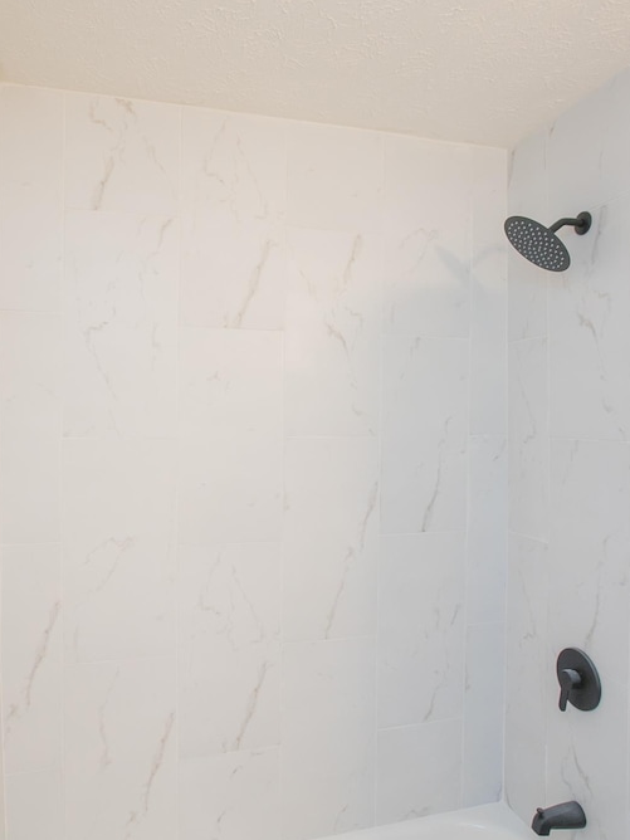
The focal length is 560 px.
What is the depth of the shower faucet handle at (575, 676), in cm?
139.0
